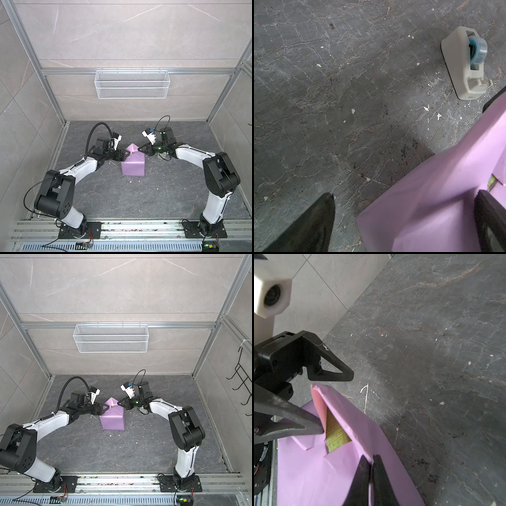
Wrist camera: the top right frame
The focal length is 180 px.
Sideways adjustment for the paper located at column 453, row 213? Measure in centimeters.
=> Right 2.4 centimeters.
